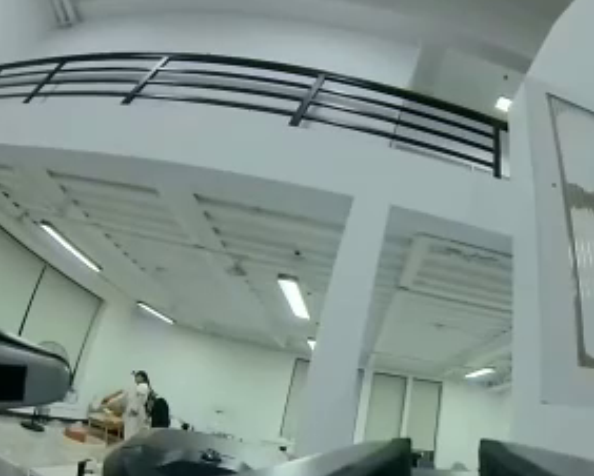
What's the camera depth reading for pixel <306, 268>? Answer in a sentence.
The distance from the camera to pixel <306, 268> comes out to 339 cm.
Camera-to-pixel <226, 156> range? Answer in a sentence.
In this image, the depth of pixel <226, 156> is roughly 208 cm.
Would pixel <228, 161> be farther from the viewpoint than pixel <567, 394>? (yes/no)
Yes.
